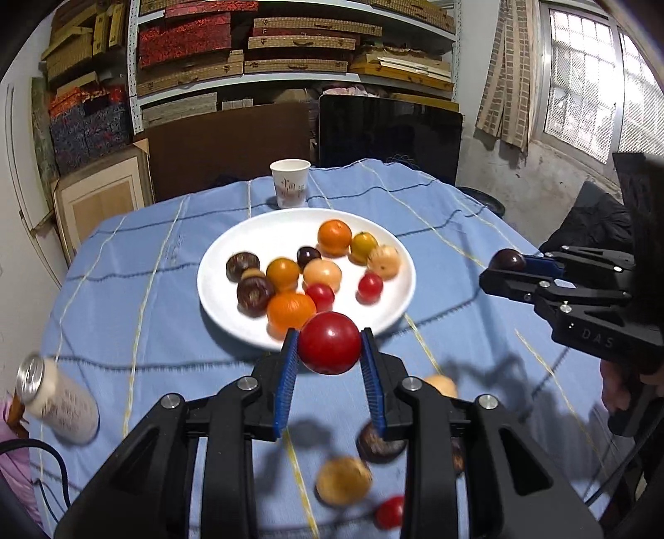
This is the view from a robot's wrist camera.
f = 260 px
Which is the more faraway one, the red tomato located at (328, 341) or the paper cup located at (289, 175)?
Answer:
The paper cup.
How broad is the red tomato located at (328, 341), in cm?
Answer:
2.7cm.
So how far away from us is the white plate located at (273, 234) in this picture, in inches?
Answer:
14.4in.
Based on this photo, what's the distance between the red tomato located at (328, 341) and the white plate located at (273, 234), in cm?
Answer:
28.8cm.
